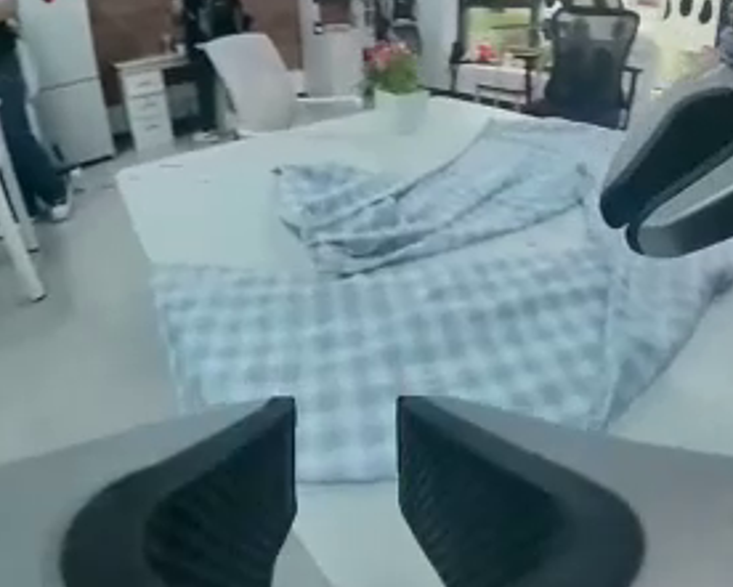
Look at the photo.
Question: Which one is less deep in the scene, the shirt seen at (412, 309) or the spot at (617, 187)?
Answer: spot at (617, 187)

